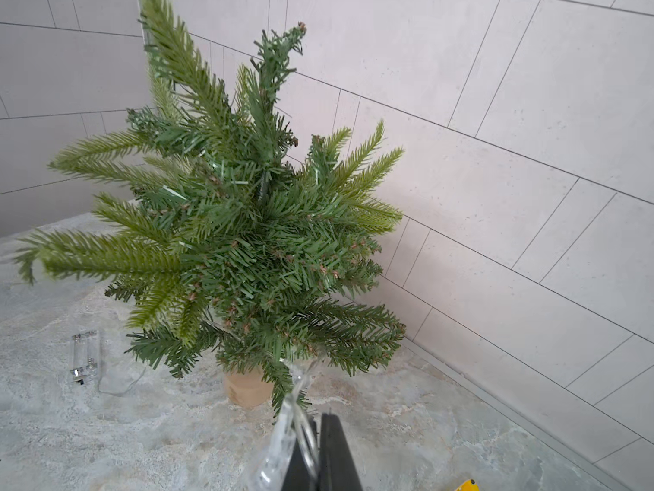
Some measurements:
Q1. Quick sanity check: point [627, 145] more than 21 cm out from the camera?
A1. Yes

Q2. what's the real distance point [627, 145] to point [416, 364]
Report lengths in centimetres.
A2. 37.9

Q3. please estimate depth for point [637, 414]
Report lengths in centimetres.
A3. 39.2

